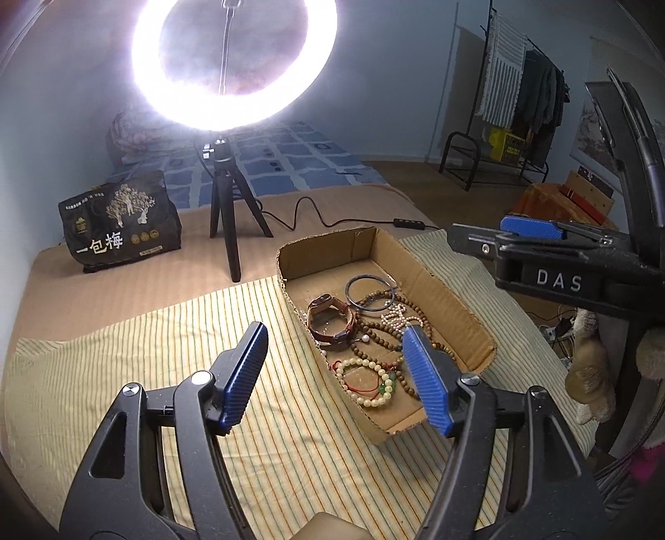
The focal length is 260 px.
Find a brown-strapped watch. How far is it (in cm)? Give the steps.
Location: (324, 302)
Endpoints: (307, 309), (352, 332)
Apparent span = sqrt((352 - 307)**2 + (332 - 309)**2) = 51 px
Physical span ~ 6.0 cm
Depth = focal length * physical span / apparent span = 260 * 6.0 / 51 = 30.6 cm
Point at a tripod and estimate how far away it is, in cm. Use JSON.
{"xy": [227, 173], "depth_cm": 32.3}
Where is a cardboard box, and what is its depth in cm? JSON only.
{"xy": [315, 267], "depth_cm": 37.8}
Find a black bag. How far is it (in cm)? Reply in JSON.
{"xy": [123, 222], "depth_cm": 32.4}
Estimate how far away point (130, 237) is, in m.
0.337
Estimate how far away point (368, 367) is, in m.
0.271
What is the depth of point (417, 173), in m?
1.761
